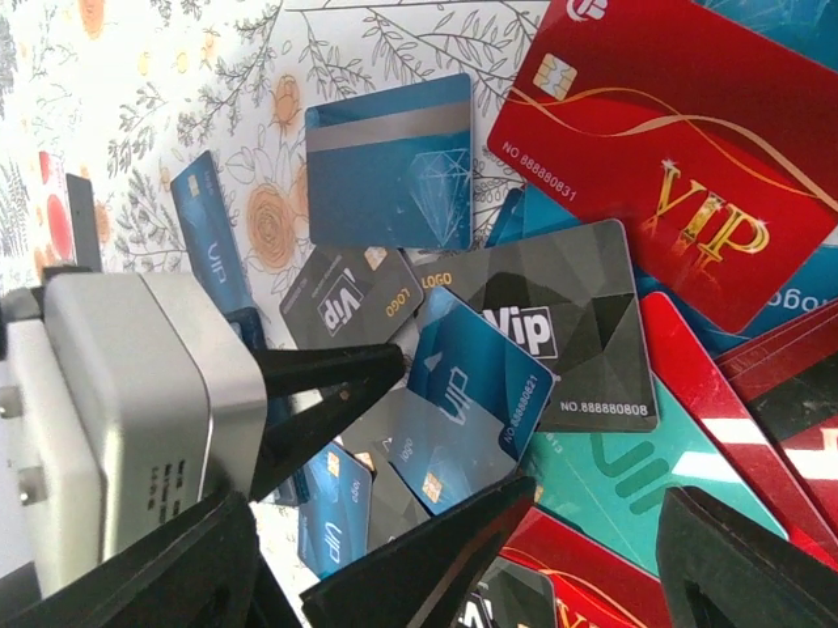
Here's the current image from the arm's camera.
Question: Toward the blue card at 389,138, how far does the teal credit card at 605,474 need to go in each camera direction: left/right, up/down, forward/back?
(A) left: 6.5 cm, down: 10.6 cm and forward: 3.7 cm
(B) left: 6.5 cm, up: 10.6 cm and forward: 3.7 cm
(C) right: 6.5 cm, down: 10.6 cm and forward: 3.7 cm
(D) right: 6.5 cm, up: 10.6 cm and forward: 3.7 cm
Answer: (B)

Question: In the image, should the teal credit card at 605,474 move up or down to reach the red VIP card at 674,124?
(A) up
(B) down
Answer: (A)

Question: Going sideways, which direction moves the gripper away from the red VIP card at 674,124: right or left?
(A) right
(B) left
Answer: (B)

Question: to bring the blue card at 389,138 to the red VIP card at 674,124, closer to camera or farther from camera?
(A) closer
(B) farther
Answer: (A)

